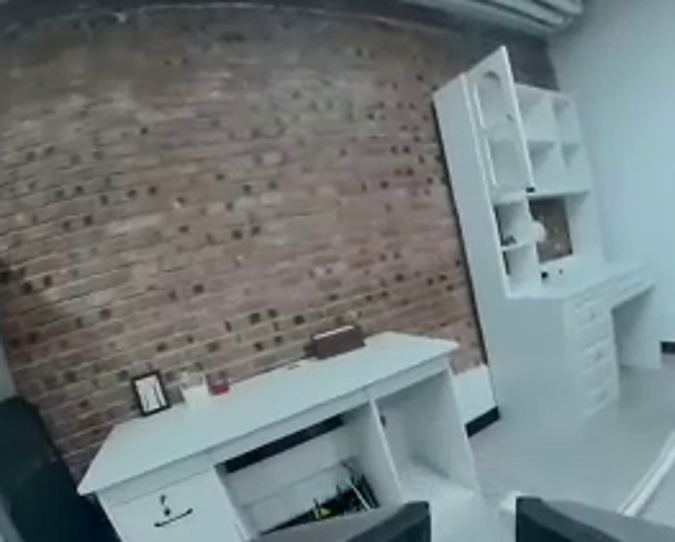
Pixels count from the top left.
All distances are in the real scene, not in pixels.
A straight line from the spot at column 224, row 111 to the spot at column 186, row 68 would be 0.8 ft long.
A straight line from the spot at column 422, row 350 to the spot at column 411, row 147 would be 3.7 ft long.
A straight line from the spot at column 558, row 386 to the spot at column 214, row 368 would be 4.9 ft long.
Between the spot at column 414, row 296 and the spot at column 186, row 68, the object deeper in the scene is the spot at column 414, row 296.
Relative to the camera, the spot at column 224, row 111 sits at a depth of 5.4 ft.
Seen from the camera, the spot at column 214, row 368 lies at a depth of 5.1 ft.
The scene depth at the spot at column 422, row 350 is 4.3 ft.
